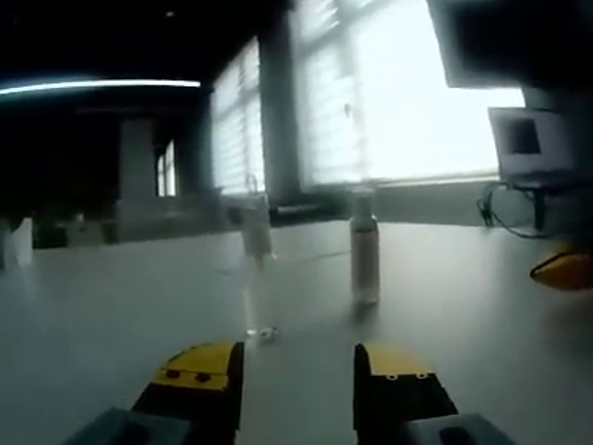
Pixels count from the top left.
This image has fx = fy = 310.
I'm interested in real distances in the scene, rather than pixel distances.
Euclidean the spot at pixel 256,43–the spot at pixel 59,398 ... 3.52 metres
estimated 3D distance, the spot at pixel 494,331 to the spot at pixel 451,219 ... 1.35 metres
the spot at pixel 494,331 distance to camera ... 0.21 metres
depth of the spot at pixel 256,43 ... 2.96 metres
